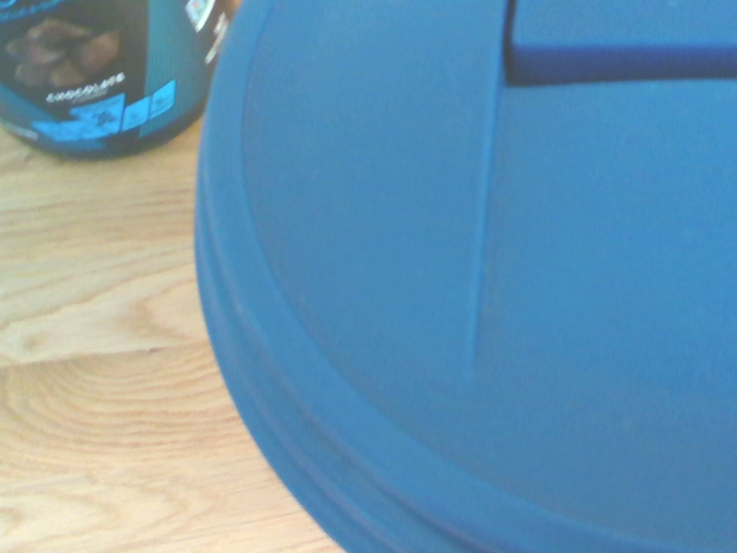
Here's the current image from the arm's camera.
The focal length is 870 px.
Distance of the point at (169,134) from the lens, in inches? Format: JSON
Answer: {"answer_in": 16}
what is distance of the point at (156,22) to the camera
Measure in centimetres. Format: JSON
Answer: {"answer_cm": 37}
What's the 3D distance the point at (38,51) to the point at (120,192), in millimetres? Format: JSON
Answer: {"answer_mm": 76}
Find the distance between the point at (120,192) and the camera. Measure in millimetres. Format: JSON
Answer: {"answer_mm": 407}
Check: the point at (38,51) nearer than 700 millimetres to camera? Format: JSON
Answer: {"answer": true}
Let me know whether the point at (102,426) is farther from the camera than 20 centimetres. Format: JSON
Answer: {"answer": true}
